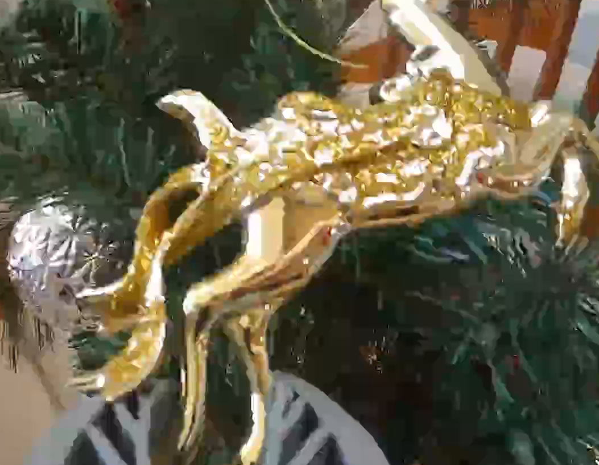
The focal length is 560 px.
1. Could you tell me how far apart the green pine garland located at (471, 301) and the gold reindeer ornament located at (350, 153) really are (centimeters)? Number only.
11
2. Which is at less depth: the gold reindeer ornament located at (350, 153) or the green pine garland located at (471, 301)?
gold reindeer ornament
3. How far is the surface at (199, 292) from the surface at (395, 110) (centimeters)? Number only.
6
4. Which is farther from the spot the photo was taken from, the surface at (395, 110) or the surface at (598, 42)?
surface at (598, 42)
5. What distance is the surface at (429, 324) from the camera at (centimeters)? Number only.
22
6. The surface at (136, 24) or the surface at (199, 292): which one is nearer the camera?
surface at (199, 292)
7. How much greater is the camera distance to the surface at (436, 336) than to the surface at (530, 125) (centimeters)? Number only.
10
